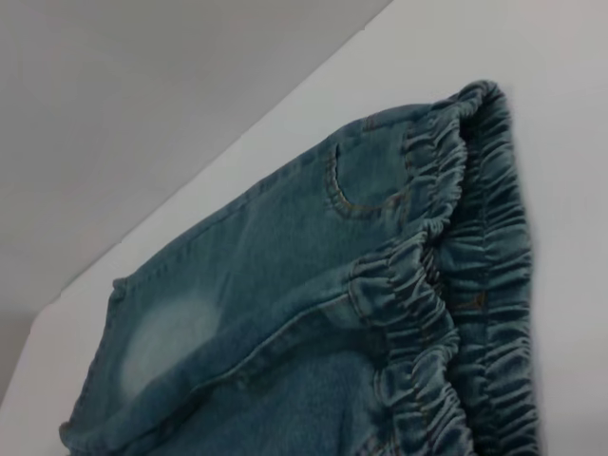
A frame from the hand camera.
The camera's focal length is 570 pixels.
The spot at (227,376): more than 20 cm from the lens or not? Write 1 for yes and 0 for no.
1

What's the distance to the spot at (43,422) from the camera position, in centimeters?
69.5 cm

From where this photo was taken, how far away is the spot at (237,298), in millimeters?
420 mm

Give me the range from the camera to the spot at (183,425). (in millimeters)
404 mm

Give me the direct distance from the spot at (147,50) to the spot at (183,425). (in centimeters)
31.0 cm

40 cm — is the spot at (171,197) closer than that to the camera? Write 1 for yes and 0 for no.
0

